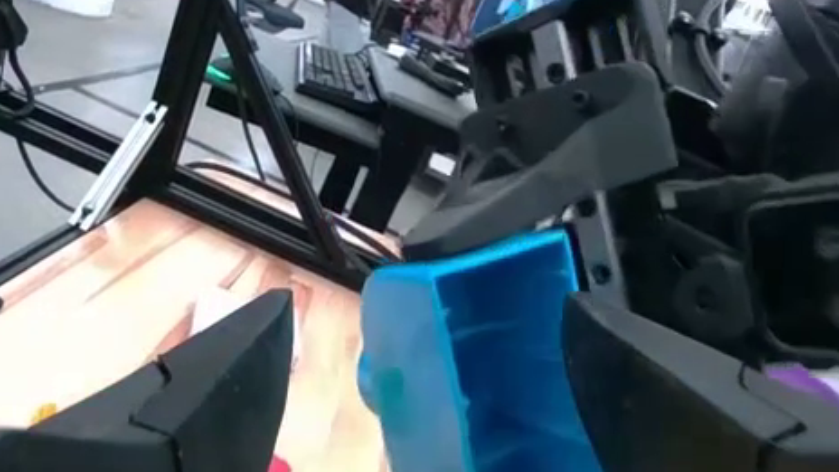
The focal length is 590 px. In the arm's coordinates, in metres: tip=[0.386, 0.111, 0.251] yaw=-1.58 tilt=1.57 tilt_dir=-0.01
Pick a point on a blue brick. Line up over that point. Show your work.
Blue brick: pixel (474, 375)
Where the gripper would land: (429, 319)
Gap right in the picture ≈ 0.022 m
Gap up in the picture ≈ 0.017 m (measured parallel to the ground, though from here the point appears below the landing spot)
Picture right, in the arm's axes = (cos(yaw), sin(yaw)) = (cos(-1.58), sin(-1.58)) = (-0.009, -1.000)
Picture up, in the arm's axes = (-sin(yaw), cos(yaw)) = (1.000, -0.009)
Move = gap right × picture right + gap up × picture up = 0.022 × (-0.009, -1.000) + 0.017 × (1.000, -0.009) = (0.017, -0.022) m
Target = tip + move = (0.386, 0.111) + (0.017, -0.022) = (0.403, 0.089) m
Length of the move = √(0.017² + (-0.022)²) = 0.028 m
Already lined up (within 0.02 m)? 0.028 ≥ 0.02, so no
